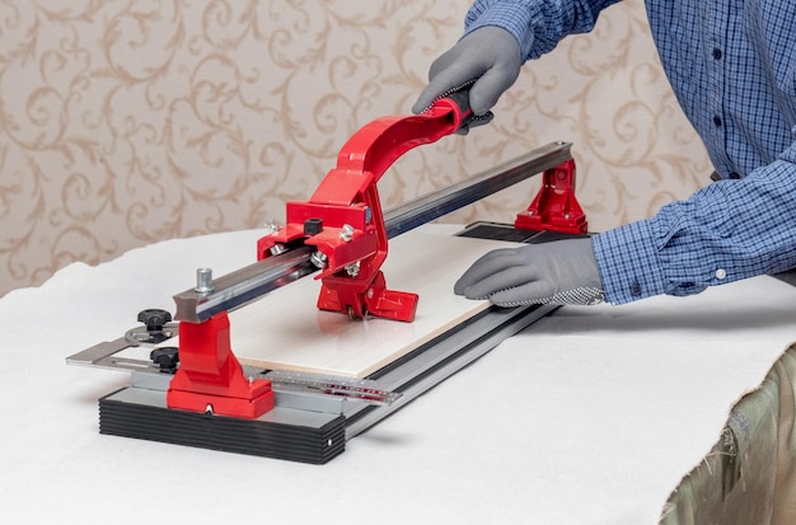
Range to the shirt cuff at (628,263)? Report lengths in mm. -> 2299 mm
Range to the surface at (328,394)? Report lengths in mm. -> 1933 mm
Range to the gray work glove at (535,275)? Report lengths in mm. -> 2292 mm
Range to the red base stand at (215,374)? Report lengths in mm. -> 1922 mm
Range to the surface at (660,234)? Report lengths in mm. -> 2309 mm
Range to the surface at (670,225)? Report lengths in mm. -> 2303 mm
